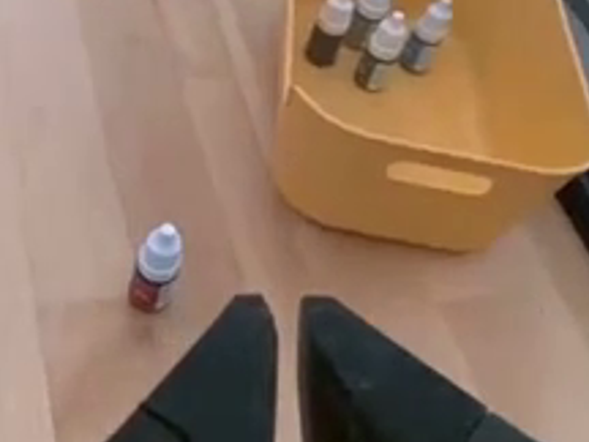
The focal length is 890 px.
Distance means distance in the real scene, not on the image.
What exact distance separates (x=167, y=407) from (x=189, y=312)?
0.32 m

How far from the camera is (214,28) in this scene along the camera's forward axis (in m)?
0.52

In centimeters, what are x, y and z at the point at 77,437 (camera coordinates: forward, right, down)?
(33.9, -8.5, 8.5)

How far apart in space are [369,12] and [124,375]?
0.873ft

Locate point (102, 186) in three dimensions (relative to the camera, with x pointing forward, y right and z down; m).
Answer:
(0.420, -0.094, -0.016)

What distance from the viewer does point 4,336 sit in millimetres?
356

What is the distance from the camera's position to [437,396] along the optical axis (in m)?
0.08

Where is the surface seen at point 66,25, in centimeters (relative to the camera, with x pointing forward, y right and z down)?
(48.4, -12.9, -10.9)

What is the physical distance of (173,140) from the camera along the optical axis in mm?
454

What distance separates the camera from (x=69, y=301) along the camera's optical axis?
0.38 m

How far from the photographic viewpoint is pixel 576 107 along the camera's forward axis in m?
0.45

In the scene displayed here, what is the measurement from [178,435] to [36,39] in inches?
17.24

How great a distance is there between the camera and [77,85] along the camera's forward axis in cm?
45.8

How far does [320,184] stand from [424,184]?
0.154ft

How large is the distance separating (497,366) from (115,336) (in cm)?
17.6

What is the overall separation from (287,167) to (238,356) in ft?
1.12

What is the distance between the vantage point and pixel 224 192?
44.1cm

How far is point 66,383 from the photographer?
0.35 metres
